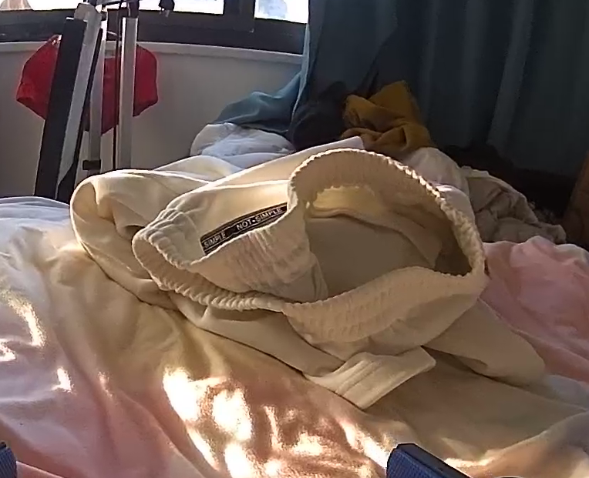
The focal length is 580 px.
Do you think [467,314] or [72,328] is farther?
[467,314]

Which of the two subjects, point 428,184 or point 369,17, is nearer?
point 428,184

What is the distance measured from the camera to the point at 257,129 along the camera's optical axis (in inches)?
56.80

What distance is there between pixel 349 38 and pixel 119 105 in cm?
65.2

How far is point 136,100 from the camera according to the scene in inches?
58.92

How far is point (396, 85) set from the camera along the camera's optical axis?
146.2cm

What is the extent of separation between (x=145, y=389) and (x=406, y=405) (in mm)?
196

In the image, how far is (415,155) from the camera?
1269mm

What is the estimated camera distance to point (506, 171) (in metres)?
1.57

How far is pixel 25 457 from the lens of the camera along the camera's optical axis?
26.8 centimetres

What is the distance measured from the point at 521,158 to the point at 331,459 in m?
1.68

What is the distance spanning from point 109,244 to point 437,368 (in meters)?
0.31

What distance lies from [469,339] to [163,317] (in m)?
0.26

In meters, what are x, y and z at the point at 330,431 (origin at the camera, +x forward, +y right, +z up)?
(0.371, 0.026, -0.128)

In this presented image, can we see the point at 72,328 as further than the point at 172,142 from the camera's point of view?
No

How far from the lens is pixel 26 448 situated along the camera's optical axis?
0.27 meters

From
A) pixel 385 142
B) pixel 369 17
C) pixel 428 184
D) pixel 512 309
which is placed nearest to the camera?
pixel 428 184

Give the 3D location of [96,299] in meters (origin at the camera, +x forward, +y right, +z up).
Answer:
(0.473, -0.170, -0.051)

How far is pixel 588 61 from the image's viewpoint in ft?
5.67

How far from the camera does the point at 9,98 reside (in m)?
1.54

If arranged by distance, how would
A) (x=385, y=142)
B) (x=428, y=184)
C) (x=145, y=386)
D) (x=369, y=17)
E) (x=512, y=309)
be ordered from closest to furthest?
(x=145, y=386), (x=428, y=184), (x=512, y=309), (x=385, y=142), (x=369, y=17)

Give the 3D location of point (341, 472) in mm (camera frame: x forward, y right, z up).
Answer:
(324, 31, -139)

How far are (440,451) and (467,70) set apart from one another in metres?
1.51
